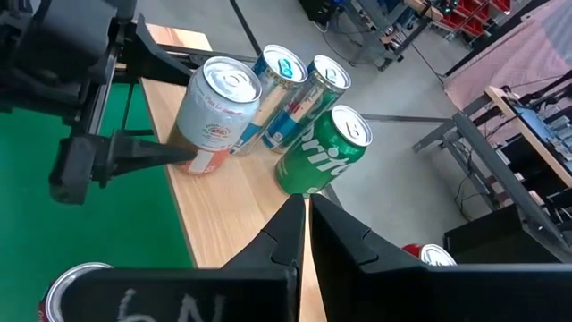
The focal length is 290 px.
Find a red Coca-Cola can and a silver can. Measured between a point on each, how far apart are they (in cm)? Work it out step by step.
Red Coca-Cola can: pixel (48, 307), depth ~ 22.2 cm
Silver can: pixel (219, 105), depth ~ 24.2 cm
Difference across the image ~ 20.4 cm
Depth difference = 24.2 - 22.2 = 2.0 cm
Distance = sqrt(difference across the image**2 + depth difference**2) = sqrt(20.4**2 + 2.0**2) = 20.5 cm
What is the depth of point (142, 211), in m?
0.42
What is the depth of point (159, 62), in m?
0.27
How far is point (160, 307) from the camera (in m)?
0.04
